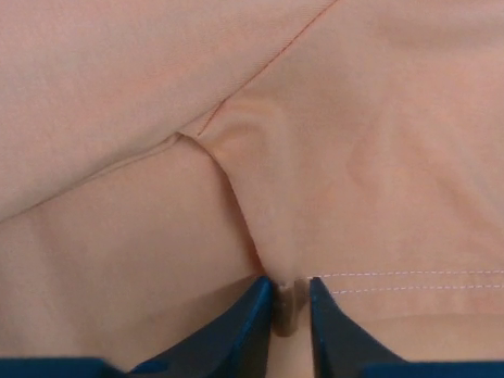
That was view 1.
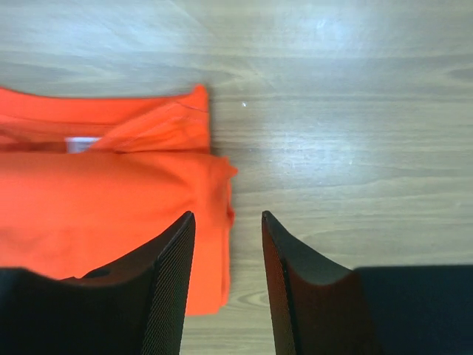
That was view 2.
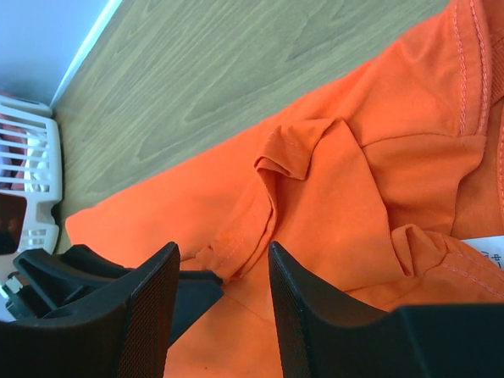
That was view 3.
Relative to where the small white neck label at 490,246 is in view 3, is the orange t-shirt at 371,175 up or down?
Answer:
up
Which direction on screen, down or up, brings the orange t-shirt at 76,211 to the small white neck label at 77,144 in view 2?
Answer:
up
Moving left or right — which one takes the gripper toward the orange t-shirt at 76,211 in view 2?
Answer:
left
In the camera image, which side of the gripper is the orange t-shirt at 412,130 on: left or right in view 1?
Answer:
right
